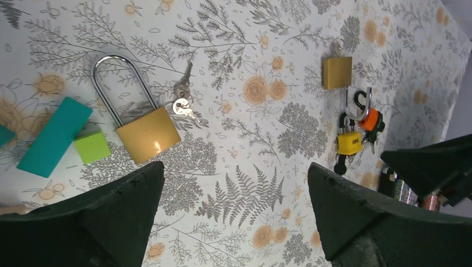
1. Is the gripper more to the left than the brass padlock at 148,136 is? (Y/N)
N
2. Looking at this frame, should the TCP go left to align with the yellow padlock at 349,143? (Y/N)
N
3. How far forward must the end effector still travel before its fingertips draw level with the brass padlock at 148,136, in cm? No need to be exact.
Looks like 8 cm.
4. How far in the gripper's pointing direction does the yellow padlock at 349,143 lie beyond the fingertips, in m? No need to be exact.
Estimated 0.19 m.
